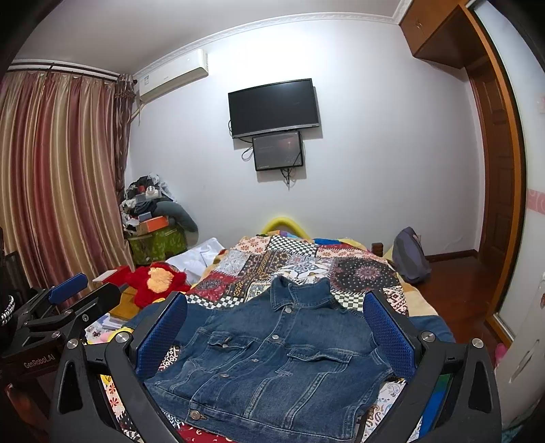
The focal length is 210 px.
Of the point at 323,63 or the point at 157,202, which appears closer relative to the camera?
the point at 323,63

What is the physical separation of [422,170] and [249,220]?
65.36 inches

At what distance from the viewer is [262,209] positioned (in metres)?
1.86

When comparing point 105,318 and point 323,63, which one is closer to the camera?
point 105,318

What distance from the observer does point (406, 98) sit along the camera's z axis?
1.32m

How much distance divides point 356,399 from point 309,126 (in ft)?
5.58

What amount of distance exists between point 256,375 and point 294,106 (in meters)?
1.74

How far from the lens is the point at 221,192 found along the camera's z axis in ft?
6.18

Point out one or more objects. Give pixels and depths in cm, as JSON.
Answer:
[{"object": "grey backpack", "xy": [410, 256], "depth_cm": 144.2}]

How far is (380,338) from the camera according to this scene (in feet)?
0.28

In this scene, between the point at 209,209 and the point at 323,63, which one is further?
the point at 209,209

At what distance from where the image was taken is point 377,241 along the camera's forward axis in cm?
173.3

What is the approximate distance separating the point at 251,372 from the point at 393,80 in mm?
2171

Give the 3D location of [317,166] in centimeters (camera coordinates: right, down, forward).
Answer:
(35.7, -51.8, 166.1)

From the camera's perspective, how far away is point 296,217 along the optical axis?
71.60 inches

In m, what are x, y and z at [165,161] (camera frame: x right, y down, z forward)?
(-1.150, -0.715, 1.898)

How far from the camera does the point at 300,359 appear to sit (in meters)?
0.37

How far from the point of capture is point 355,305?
54.3 centimetres
